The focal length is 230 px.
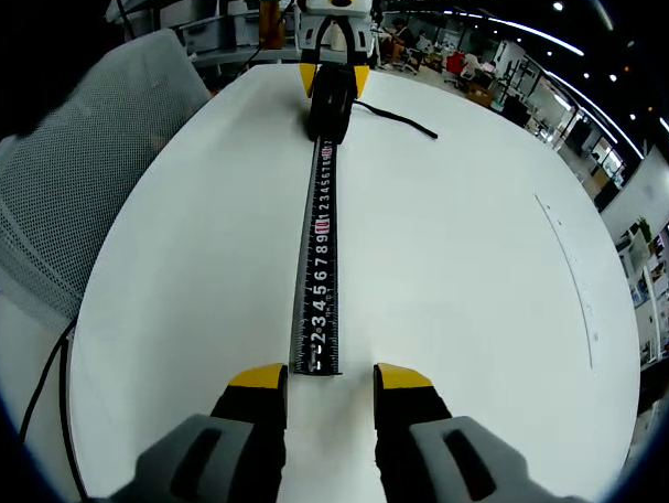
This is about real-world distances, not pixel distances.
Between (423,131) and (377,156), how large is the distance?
0.416 feet

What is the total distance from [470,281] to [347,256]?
0.105m

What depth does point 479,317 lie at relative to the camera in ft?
0.503

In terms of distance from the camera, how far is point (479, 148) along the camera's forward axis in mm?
315

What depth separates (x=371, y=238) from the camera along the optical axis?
0.585ft

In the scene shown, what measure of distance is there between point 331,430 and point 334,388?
0.087ft

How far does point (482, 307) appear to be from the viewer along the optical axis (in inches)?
6.22

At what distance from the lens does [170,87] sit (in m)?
0.232

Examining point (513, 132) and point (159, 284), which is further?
point (513, 132)

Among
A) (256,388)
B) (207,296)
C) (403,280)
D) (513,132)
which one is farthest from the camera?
(513,132)

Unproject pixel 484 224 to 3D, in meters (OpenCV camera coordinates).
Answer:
(0.158, -0.029, 0.209)

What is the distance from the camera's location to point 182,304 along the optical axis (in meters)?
0.131

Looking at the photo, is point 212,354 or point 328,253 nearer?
point 212,354

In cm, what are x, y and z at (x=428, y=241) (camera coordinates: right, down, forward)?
(7.9, -0.9, 18.5)

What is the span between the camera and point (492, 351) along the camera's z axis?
0.139 metres

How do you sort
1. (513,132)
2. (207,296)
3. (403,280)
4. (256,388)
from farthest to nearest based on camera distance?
(513,132) > (403,280) > (207,296) > (256,388)

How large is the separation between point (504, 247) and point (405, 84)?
0.478 metres

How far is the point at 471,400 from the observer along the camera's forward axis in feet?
0.387

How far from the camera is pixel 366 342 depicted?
0.136 metres

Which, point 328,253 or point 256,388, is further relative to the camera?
point 328,253

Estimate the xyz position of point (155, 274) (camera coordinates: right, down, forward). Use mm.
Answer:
(-134, 16, 138)

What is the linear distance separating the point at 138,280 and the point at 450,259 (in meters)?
0.252

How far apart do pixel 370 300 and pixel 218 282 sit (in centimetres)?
10.3
